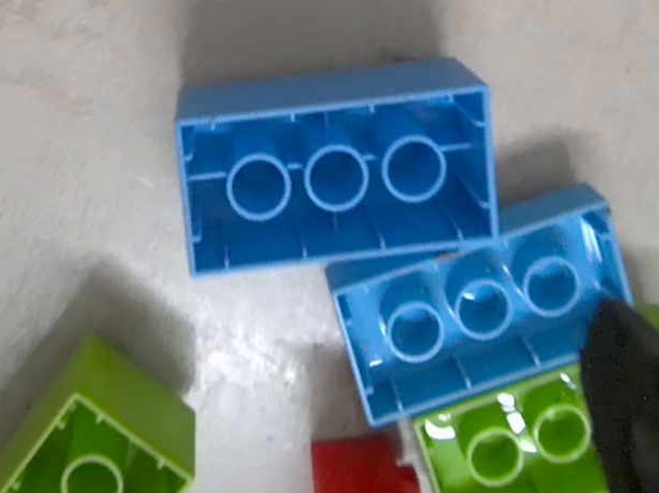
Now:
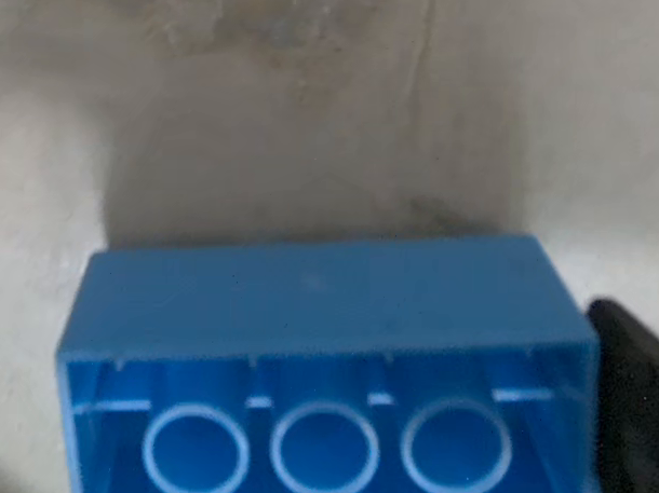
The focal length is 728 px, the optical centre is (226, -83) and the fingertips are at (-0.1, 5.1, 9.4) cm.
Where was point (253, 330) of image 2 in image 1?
[292, 101]
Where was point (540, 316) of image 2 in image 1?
[458, 82]
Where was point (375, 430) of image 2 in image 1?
[366, 162]
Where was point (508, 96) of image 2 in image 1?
out of view
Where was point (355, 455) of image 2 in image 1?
[355, 180]
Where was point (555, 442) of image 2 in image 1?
[468, 164]
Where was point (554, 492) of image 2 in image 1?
[470, 192]
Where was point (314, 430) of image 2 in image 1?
[329, 166]
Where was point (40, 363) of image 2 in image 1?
[143, 173]
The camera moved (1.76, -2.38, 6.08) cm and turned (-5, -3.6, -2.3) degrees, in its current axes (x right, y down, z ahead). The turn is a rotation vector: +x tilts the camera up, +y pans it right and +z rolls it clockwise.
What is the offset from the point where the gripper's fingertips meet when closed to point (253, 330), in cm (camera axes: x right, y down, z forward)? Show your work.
In image 1: (292, 101)
Lens distortion: small
Without the rotation = (292, 101) rotated by (5, 3.6, 2.3) degrees = (331, 39)
Disparity in y = 39 - 330 = -291 px
Pixels from centre = 39 - (-83) = 122 px
Depth = (focal length · move down - pixels from centre · move ahead) / disparity = (728 · (-2.38) - 122 · 6.08) / (-291) = (-1732.64 - 741.76) / (-291) = -2474.4 / (-291) = 8.5 cm
Right of the camera ≈ 0.3 cm
Down from the camera ≈ 4.5 cm
Offset = (right, down, depth) - fingertips = (0.3, 4.5, 8.5) - (-0.1, 5.1, 9.4) = (0.4, -0.6, -0.9) cm
Is that point where the fingertips would close? yes
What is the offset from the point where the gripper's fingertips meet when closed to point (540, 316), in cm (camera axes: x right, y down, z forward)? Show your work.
In image 1: (458, 82)
Lens distortion: small
Without the rotation = (458, 82) rotated by (5, 3.6, 2.3) degrees = (500, 29)
Disparity in y = 29 - 316 = -287 px
Pixels from centre = 29 - (-83) = 112 px
Depth = (focal length · move down - pixels from centre · move ahead) / disparity = (728 · (-2.38) - 112 · 6.08) / (-287) = (-1732.64 - 680.96) / (-287) = -2413.6 / (-287) = 8.4 cm
Right of the camera ≈ 3.7 cm
Down from the camera ≈ 4.3 cm
Offset = (right, down, depth) - fingertips = (3.7, 4.3, 8.4) - (-0.1, 5.1, 9.4) = (3.8, -0.8, -1.0) cm
Is that point where the fingertips would close? maybe
